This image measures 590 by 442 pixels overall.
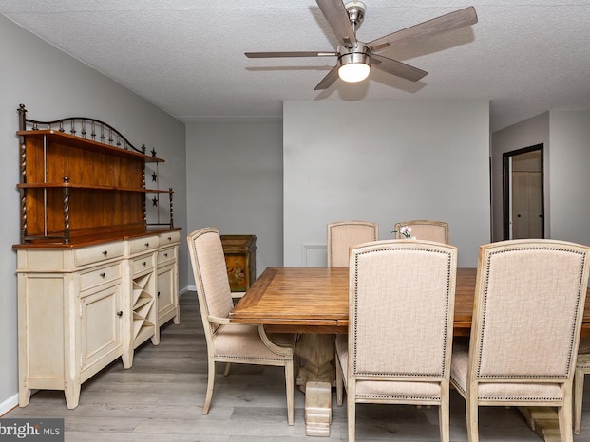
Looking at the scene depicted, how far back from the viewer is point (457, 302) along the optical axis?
2.01 metres

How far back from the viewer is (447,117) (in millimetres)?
4412

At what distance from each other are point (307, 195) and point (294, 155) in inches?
19.1

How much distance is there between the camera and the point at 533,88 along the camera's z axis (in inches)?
155

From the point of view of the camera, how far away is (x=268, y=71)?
338 cm

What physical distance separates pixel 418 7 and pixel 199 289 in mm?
2014

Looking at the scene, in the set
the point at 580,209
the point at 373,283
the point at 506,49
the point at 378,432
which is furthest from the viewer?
the point at 580,209

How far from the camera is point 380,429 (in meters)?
2.09

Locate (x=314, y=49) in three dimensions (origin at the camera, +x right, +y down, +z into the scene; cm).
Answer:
(15, -127, 292)

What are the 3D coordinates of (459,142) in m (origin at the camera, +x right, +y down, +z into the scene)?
(1.84, -0.88, 4.42)

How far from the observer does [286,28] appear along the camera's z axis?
2547 mm

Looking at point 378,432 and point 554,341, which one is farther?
point 378,432

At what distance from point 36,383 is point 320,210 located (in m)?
3.02

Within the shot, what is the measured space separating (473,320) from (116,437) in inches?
72.2

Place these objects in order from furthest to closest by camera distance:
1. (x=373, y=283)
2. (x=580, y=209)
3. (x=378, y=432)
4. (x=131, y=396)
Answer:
1. (x=580, y=209)
2. (x=131, y=396)
3. (x=378, y=432)
4. (x=373, y=283)

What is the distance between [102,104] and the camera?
3.39m

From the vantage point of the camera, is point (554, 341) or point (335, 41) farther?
point (335, 41)

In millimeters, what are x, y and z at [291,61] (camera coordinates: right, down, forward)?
(-30, -1271, 3137)

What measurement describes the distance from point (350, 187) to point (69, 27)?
9.74ft

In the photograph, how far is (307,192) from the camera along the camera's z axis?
14.7 ft

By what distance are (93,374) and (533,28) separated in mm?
3578

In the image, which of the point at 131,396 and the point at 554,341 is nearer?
the point at 554,341

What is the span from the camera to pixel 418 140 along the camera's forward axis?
4.44 m
